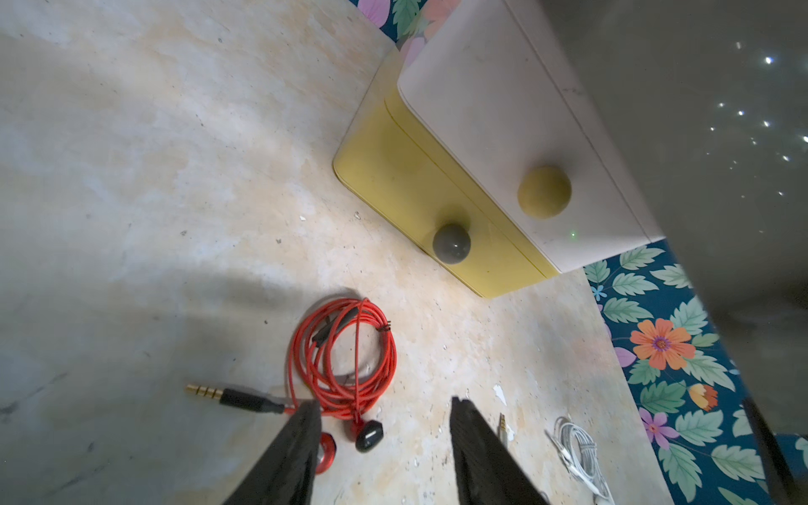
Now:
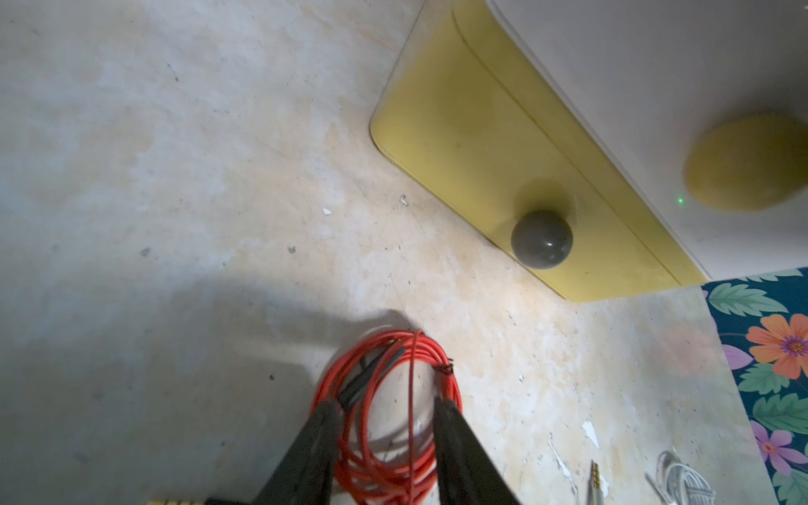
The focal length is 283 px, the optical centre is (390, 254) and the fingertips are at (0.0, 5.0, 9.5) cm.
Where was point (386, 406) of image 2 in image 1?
[344, 352]
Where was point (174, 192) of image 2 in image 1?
[201, 197]
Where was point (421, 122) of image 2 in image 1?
[368, 162]
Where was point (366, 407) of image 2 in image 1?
[329, 348]
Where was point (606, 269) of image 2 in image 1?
[499, 267]
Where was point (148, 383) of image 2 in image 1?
[187, 314]
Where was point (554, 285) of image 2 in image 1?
[469, 283]
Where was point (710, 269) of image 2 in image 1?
[557, 263]
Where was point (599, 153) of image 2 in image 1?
[478, 187]
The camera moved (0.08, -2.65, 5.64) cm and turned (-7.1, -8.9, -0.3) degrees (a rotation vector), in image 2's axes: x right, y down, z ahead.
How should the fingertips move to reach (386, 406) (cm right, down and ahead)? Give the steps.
Same point in image 1: (344, 352)
Lens distortion: small
Without the rotation = (344, 352) rotated by (7.1, 8.9, 0.3) degrees = (389, 313)
Shift in y = 313 − 406 = -93 px
Pixels from centre = 313 − 254 = 59 px
Depth = (focal length × move down − pixels from centre × move ahead) ÷ shift = (283 × (-2.65) − 59 × 5.64) ÷ (-93) = (-749.95 − 332.76) ÷ (-93) = -1082.71 ÷ (-93) = 11.6 cm
Right of the camera ≈ -0.2 cm
Down from the camera ≈ 5.9 cm
From the fingertips = (right, down, depth) − fingertips = (-0.2, 5.9, 11.6) − (0.0, 5.0, 9.5) = (-0.2, 0.9, 2.1) cm
Between the fingers? maybe
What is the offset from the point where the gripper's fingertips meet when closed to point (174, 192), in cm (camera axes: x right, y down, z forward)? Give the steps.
Same point in image 1: (201, 197)
Lens distortion: small
Without the rotation = (201, 197) rotated by (7.1, 8.9, 0.3) degrees = (255, 165)
Shift in x = 255 − 174 = 81 px
Pixels from centre = 255 − 390 = -135 px
Depth = (focal length × move right − pixels from centre × move ahead) ÷ shift = (283 × 0.08 − (-135) × 5.64) ÷ 81 = (22.64 − (-761.4)) ÷ 81 = 784.04 ÷ 81 = 9.7 cm
Right of the camera = (x − centre x) × depth ÷ focal length = (174 − 390) × 9.7 ÷ 283 = -7.4 cm
Down from the camera = (y − centre y) × depth ÷ focal length = (192 − 254) × 9.7 ÷ 283 = -2.1 cm
From the fingertips = (right, down, depth) − fingertips = (-7.4, -2.1, 9.7) − (0.0, 5.0, 9.5) = (-7.4, -7.1, 0.2) cm
Between the fingers? no
